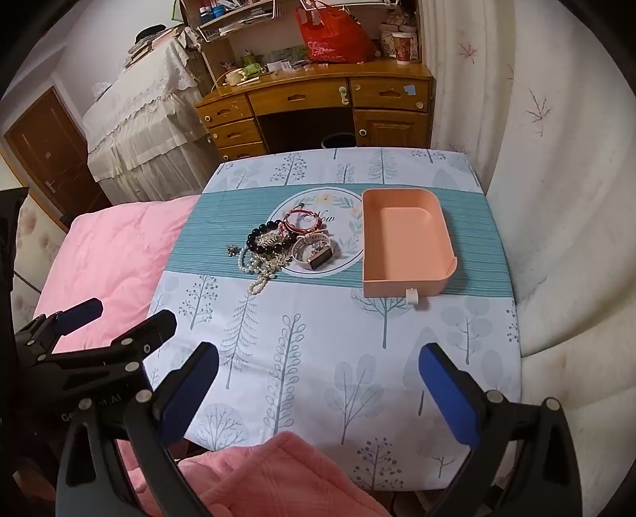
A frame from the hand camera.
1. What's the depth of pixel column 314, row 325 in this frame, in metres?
0.339m
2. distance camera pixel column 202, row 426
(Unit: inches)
11.2in
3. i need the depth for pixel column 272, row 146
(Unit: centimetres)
123.0cm
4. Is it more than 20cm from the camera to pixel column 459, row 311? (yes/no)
yes
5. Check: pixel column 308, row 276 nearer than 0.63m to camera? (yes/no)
yes
